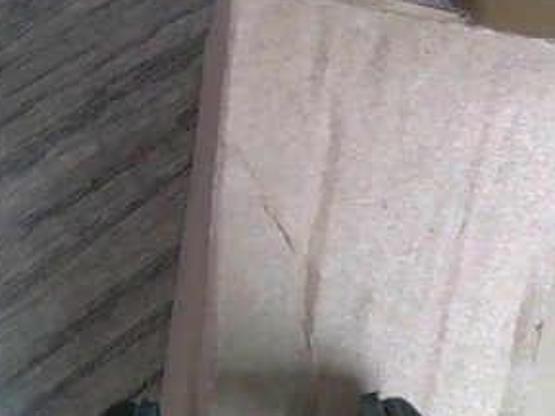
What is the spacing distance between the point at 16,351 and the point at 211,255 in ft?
0.306

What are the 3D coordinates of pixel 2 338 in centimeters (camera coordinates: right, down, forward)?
(-5.8, 2.8, 16.0)

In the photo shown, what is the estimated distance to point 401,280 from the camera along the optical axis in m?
0.094

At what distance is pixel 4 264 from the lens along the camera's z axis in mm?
159

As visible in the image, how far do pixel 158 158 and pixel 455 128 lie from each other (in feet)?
0.298

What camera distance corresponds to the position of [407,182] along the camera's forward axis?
0.092m

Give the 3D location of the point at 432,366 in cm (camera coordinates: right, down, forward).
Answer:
(2.0, 2.0, 9.8)

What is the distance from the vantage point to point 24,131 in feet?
0.515

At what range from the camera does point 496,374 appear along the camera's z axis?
0.335ft

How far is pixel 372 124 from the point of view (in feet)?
0.295

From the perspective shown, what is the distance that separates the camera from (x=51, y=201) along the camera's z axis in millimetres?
161

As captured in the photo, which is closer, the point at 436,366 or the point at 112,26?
the point at 436,366

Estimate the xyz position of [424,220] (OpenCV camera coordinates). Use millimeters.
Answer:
(18, 1, 94)

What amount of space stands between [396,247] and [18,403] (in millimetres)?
106

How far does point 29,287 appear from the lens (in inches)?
6.36

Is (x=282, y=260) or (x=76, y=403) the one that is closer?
(x=282, y=260)

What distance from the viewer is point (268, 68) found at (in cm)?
8.5

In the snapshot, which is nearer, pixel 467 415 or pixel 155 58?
pixel 467 415

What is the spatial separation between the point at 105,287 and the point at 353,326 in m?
0.089

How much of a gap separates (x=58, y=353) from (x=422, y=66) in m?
0.111
